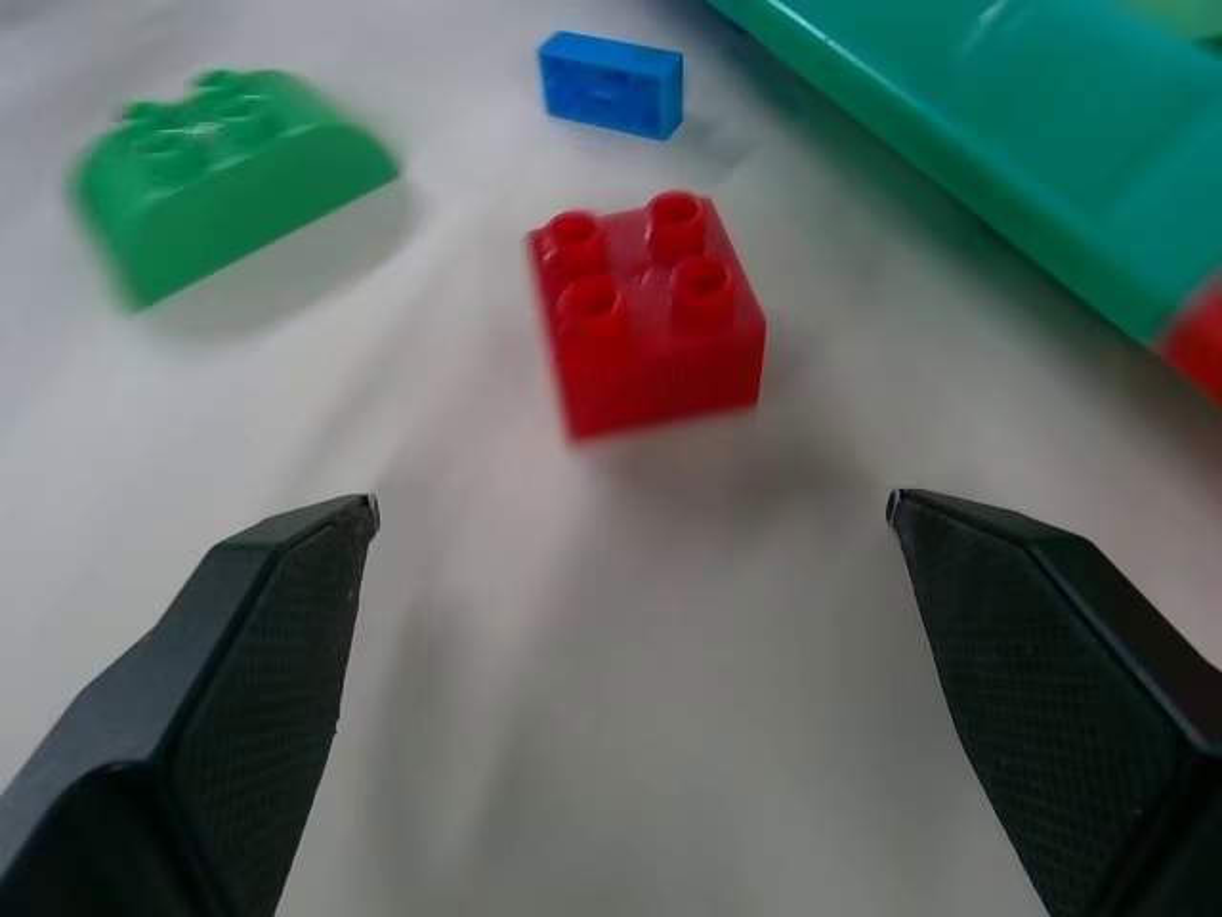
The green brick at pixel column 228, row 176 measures 3.4cm across.
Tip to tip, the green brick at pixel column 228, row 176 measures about 5.4cm.
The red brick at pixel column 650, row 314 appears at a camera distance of 11.1cm.
